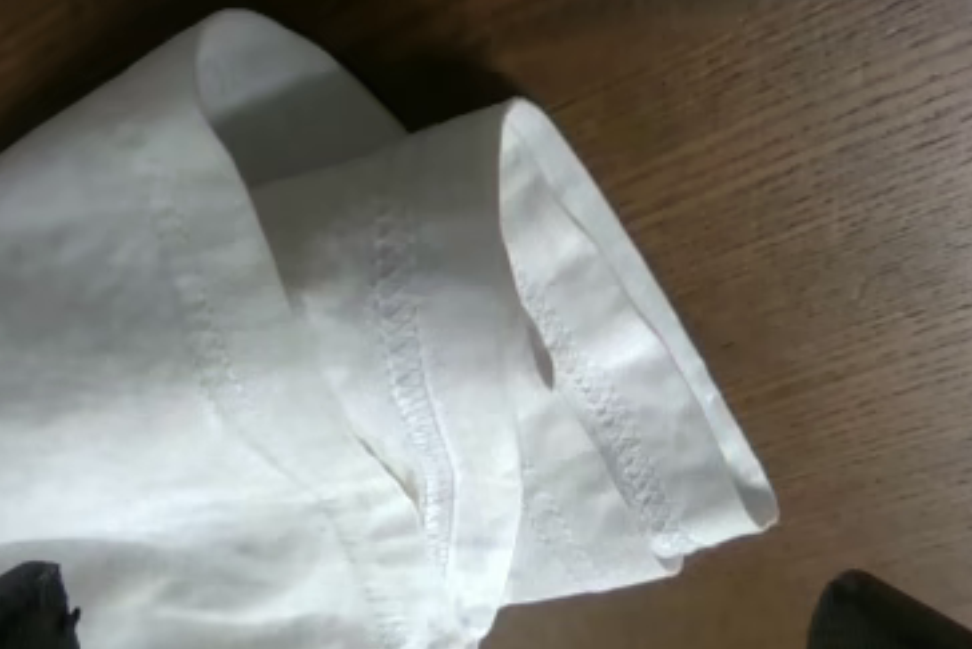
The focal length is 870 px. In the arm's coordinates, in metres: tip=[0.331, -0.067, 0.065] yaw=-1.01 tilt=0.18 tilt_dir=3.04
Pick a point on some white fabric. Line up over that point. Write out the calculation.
White fabric: pixel (220, 447)
Where the gripper would land: (490, 263)
Error right in the image ~ -0.051 m
Error up in the image ~ -0.036 m
Image right, in the arm's axes = (cos(yaw), sin(yaw)) = (cos(-1.01), sin(-1.01)) = (0.532, -0.847)
Image up, in the arm's axes = (-sin(yaw), cos(yaw)) = (0.847, 0.532)
Move = error right * image right + error up * image up = -0.051 * (0.532, -0.847) + (-0.036) * (0.847, 0.532) = (-0.058, 0.024) m
New position = tip + move = (0.331, -0.067) + (-0.058, 0.024) = (0.273, -0.043) m
Distance to move = sqrt((-0.058)**2 + 0.024**2) = 0.063 m
Lined up before moving (within 0.02 m)? 0.063 >= 0.02, so no
